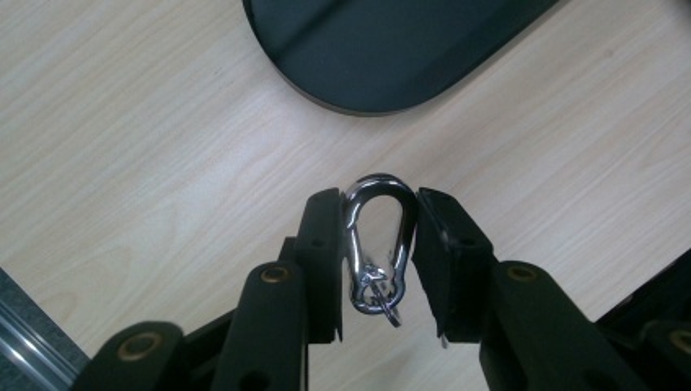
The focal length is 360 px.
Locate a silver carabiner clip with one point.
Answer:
[354, 245]

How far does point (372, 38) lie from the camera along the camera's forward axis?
0.741ft

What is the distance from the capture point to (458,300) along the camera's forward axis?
0.076 m

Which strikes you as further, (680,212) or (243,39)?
(680,212)

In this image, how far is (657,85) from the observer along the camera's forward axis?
24.0cm

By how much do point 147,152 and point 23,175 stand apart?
79 millimetres

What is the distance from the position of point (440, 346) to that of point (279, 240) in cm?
13.7

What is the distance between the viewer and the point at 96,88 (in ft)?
0.721

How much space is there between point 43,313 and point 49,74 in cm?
15.6

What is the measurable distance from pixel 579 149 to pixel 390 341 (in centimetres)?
18.7

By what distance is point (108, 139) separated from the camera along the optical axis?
22.3 cm

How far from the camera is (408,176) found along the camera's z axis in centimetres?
23.7

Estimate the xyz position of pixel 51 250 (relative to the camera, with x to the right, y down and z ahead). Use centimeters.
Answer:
(-19.2, 3.5, 22.9)

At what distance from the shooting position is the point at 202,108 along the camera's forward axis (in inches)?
8.82

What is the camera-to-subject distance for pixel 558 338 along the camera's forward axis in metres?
0.054

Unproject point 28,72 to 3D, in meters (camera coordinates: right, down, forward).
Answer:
(-0.196, -0.076, 0.217)

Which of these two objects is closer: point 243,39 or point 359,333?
point 243,39
